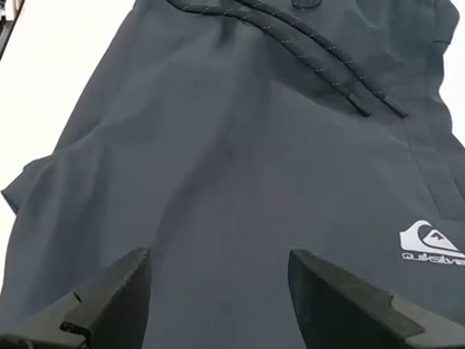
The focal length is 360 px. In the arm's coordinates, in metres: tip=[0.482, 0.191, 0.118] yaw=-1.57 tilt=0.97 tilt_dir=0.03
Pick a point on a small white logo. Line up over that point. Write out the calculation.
Small white logo: pixel (434, 242)
Where the gripper would land: (209, 345)
Gap right in the image ~ 0.134 m
Gap up in the image ~ 0.056 m
Image right, in the arm's axes = (cos(yaw), sin(yaw)) = (cos(-1.57), sin(-1.57)) = (0.001, -1.000)
Image up, in the arm's axes = (-sin(yaw), cos(yaw)) = (1.000, 0.001)
Move = gap right * image right + gap up * image up = 0.134 * (0.001, -1.000) + 0.056 * (1.000, 0.001) = (0.056, -0.134) m
New position = tip + move = (0.482, 0.191) + (0.056, -0.134) = (0.538, 0.057) m
Distance to move = sqrt(0.056**2 + (-0.134)**2) = 0.145 m
Lined up before moving (within 0.02 m)? 0.145 >= 0.02, so no
